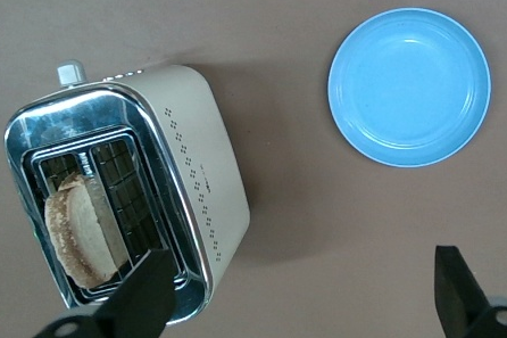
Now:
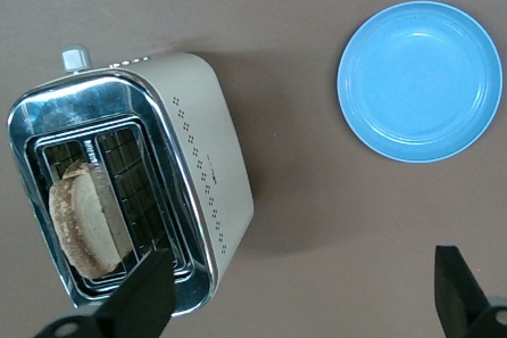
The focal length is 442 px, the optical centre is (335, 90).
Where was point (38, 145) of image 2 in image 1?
[34, 158]
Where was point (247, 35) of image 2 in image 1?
[239, 46]
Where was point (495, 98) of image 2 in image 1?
[484, 101]
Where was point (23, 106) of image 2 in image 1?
[19, 121]
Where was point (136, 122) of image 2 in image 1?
[129, 133]
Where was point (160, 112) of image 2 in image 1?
[152, 123]
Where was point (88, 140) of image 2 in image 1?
[82, 152]
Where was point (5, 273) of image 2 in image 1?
[6, 288]
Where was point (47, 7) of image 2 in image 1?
[43, 24]
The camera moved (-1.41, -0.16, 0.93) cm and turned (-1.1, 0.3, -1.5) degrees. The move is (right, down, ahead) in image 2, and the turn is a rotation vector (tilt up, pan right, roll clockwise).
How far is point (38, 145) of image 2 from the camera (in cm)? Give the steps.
Same point in image 1: (34, 158)
Lens distortion: small
With the camera's turn undone = (34, 158) rotated by (1.1, -0.3, 1.5) degrees = (30, 142)
Parallax in x = 30 − 38 = -8 px, too small to triangulate
Estimated depth ≈ 39.7 cm
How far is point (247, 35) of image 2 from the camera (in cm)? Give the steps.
Same point in image 1: (239, 46)
Lens distortion: small
With the camera's turn undone = (239, 46) rotated by (1.1, -0.3, 1.5) degrees = (238, 35)
Parallax in x = 238 − 247 = -9 px, too small to triangulate
Estimated depth ≈ 55.7 cm
